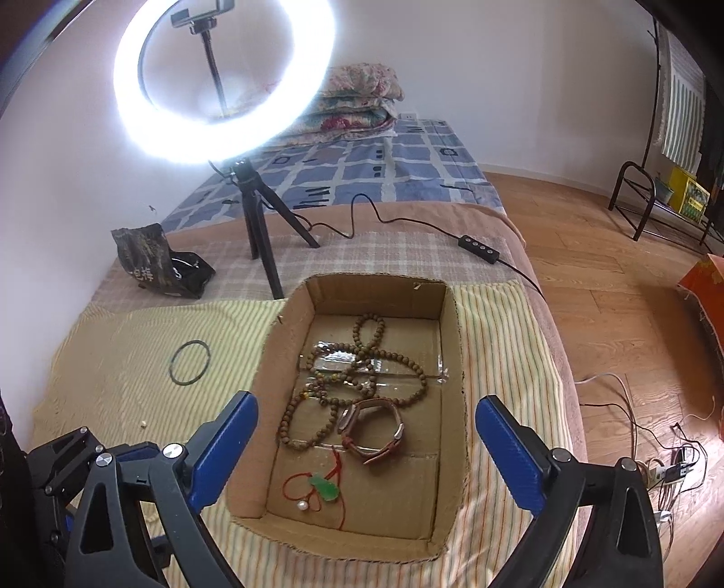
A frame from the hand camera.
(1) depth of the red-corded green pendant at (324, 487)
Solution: Approx. 20.9 cm.
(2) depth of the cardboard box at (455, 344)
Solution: Approx. 24.5 cm.
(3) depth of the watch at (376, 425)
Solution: Approx. 25.0 cm.
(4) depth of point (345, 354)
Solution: Approx. 30.0 cm.
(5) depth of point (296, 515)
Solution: Approx. 19.6 cm.
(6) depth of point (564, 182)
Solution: Approx. 128.3 cm.
